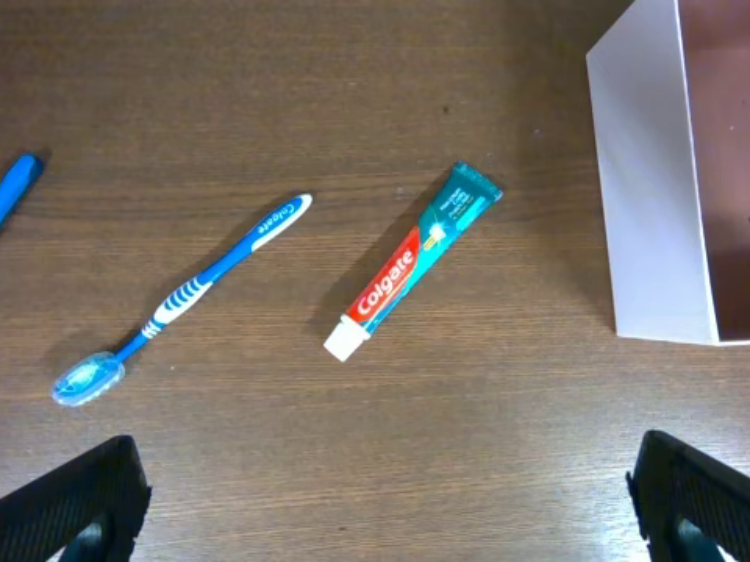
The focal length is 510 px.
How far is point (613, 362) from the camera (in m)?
0.33
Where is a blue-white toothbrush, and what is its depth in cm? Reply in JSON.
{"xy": [96, 375], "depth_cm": 29.0}
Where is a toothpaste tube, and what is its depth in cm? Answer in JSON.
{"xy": [466, 195], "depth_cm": 31.6}
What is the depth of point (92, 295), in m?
0.31
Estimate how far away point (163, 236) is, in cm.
31.2
